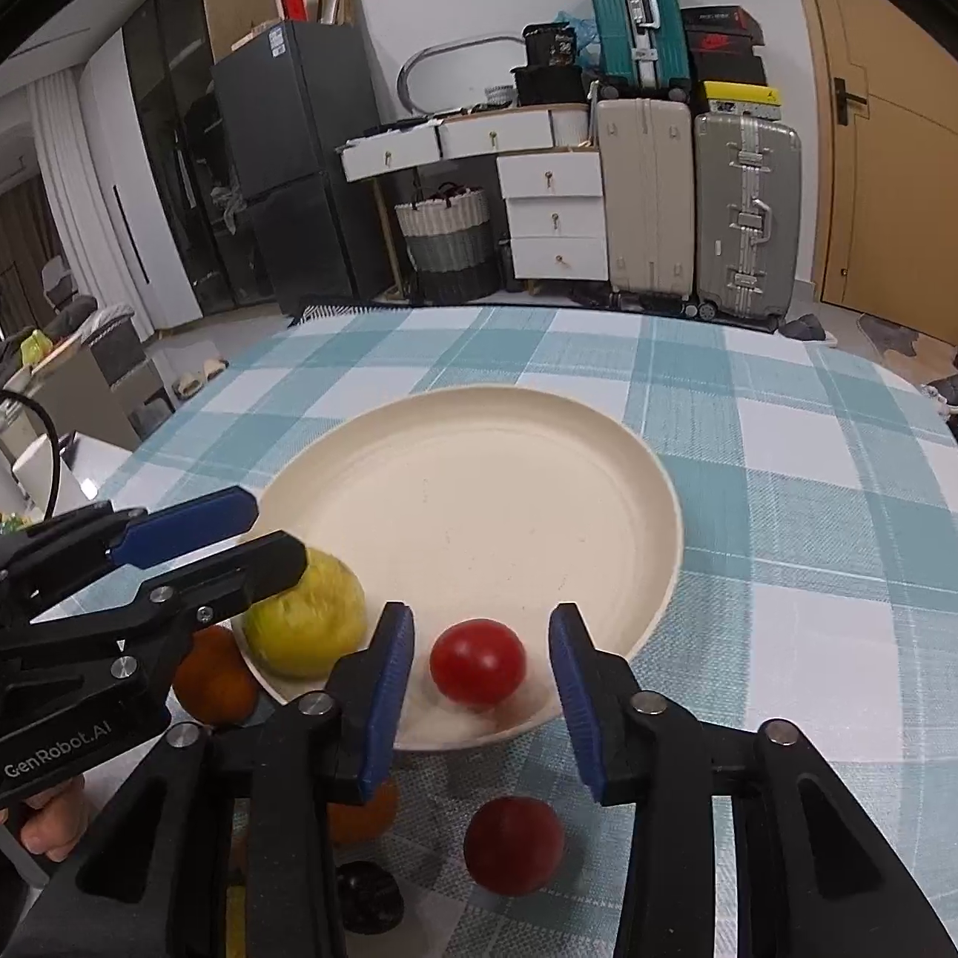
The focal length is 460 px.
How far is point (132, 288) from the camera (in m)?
2.229
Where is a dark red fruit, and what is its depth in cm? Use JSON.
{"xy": [513, 845], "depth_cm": 9.7}
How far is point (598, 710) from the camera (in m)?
0.078
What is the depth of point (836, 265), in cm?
128.6
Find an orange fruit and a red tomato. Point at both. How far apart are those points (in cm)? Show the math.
Orange fruit: pixel (215, 681), depth ~ 13.9 cm
Red tomato: pixel (478, 662), depth ~ 13.4 cm
Gap in the image plane ~ 10.0 cm
Depth gap = 13.9 - 13.4 = 0.5 cm
Distance = sqrt(gap in the image plane**2 + depth gap**2) = sqrt(10.0**2 + 0.5**2) = 10.0 cm
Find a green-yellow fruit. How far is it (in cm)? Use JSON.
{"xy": [308, 625], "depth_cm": 13.8}
